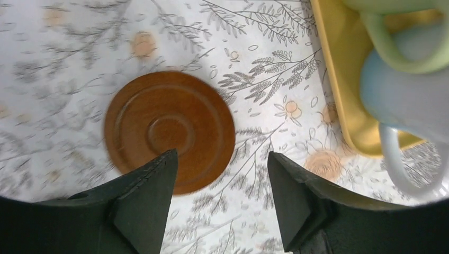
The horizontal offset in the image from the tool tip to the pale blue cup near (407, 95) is 12.6cm right.
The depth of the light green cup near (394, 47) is 15.4cm.
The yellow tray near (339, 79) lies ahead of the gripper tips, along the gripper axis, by 7.9cm.
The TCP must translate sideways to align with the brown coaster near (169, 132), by 4.5cm left.
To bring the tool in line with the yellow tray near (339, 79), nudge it right.
